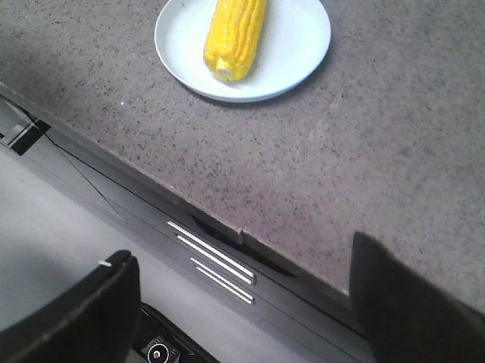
Tell me the x, y, z offset in cm from the gripper's fingertips to the corn, along camera axes x right, y up, z backward.
(-1.0, 15.8, -23.2)
